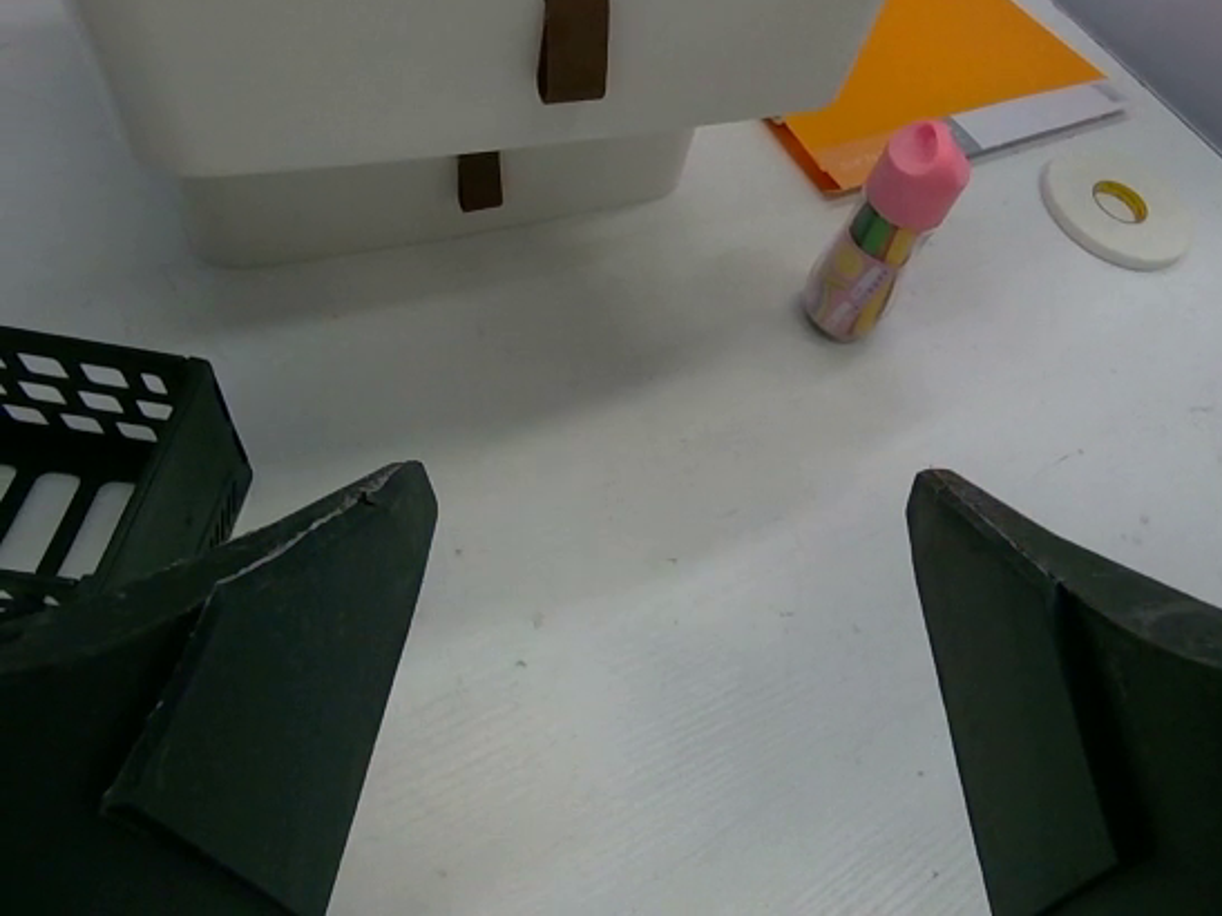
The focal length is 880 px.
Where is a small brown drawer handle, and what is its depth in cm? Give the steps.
Location: (573, 68)
Edge pixels: (541, 46), (608, 46)
Size in pixels = 608 - 541 = 67 px
Actual size ≈ 2.2 cm
Distance from the camera = focal length * actual size / size in pixels = 880 * 2.2 / 67 = 28.9 cm
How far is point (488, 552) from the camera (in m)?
0.383
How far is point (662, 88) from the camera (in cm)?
31.4
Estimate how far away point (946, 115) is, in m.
0.614
